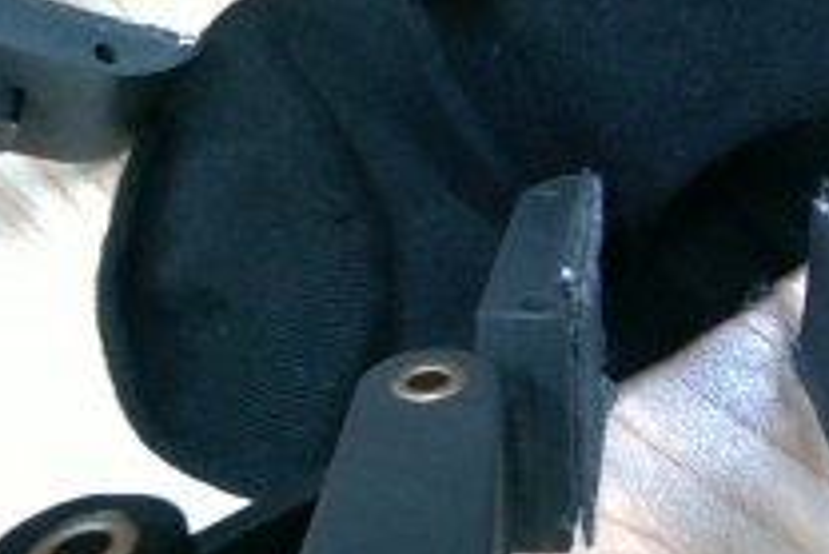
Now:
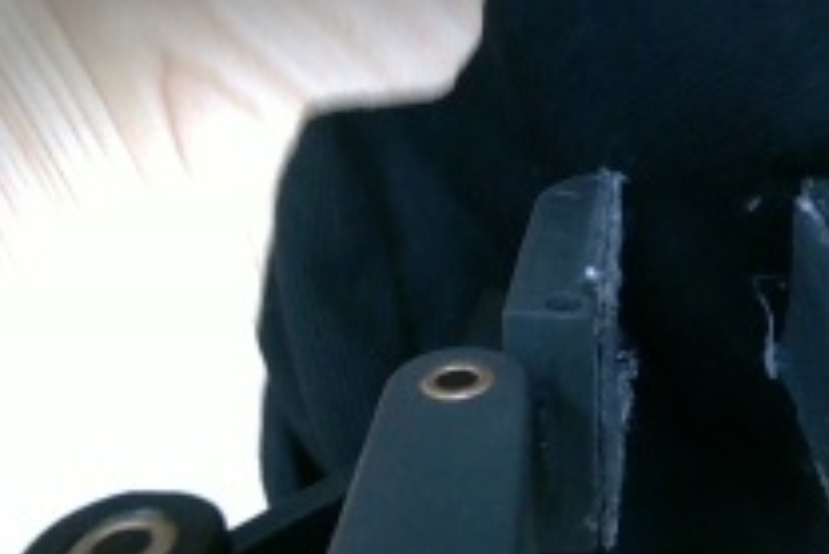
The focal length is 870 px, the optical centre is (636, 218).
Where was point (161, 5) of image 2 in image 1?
out of view
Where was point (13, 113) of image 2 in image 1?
out of view
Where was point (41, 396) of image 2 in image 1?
out of view
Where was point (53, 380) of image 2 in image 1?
out of view
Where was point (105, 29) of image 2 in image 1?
out of view
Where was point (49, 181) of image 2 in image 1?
out of view
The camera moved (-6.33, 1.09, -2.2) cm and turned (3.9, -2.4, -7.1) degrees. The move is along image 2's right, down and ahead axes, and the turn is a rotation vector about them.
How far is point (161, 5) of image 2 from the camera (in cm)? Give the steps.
Same point in image 1: out of view, so can't triangulate
Estimated depth ≈ 16.6 cm
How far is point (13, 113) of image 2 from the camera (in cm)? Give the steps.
Same point in image 1: out of view, so can't triangulate
Estimated depth ≈ 15.3 cm
